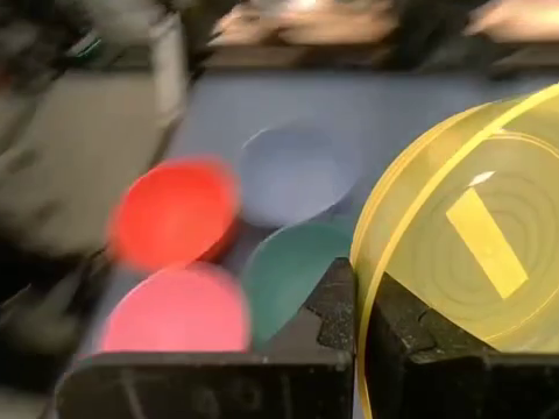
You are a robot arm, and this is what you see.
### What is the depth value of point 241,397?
Depth: 1.4 in.

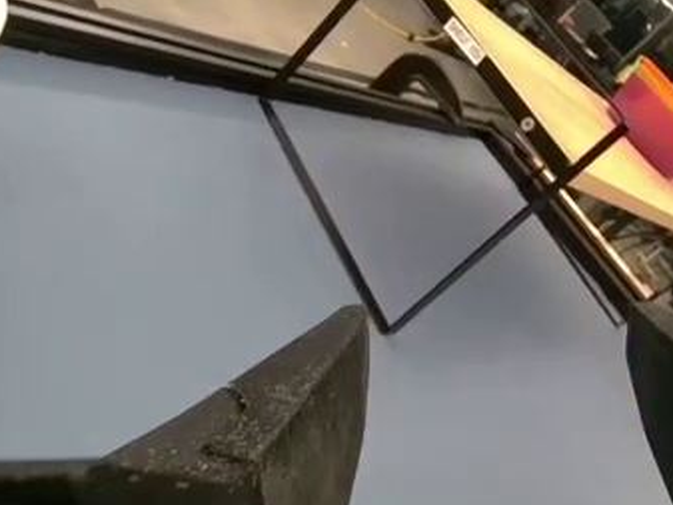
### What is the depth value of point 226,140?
Depth: 17.3 in.

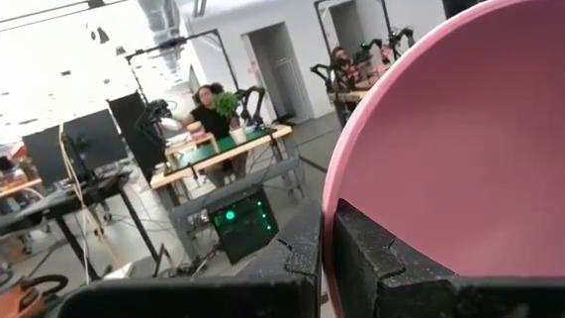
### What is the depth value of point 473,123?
Depth: 4.9 in.

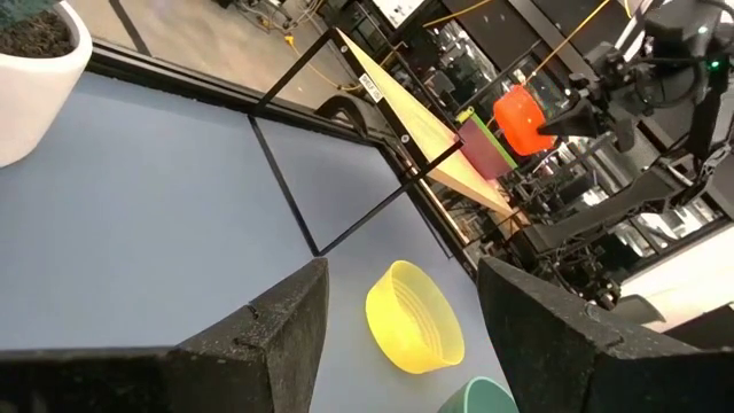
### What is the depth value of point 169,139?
Depth: 13.3 in.

